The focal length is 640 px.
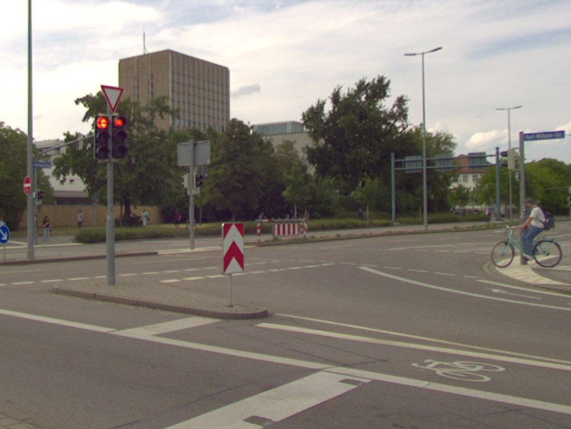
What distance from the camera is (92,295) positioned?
10693 millimetres

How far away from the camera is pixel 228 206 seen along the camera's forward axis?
67224 mm

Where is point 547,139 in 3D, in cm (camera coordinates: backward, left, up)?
(-1816, -674, 194)

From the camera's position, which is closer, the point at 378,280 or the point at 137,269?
the point at 378,280

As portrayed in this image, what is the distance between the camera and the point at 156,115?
54.0 meters

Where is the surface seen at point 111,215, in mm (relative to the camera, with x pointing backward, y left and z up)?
(-65146, 18304, -83)

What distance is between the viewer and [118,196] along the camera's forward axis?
49366mm

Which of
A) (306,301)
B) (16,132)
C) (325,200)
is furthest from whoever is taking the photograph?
(325,200)

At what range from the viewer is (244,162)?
222ft

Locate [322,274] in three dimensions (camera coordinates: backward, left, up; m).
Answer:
(-15.99, -0.83, -1.41)

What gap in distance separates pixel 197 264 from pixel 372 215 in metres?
65.2

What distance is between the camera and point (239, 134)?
2676 inches

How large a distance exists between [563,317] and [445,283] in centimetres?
426

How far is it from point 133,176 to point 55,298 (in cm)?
3935

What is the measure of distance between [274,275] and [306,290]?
276cm

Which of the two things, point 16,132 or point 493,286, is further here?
point 16,132

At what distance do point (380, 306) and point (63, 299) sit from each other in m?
5.52

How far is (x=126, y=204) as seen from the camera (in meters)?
55.9

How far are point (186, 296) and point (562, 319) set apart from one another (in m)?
5.82

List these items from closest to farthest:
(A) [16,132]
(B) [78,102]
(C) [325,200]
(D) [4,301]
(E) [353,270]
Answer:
(D) [4,301] → (E) [353,270] → (A) [16,132] → (B) [78,102] → (C) [325,200]

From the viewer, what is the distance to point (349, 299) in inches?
479

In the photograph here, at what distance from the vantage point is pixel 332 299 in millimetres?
12211

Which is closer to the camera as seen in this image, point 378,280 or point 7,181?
point 378,280
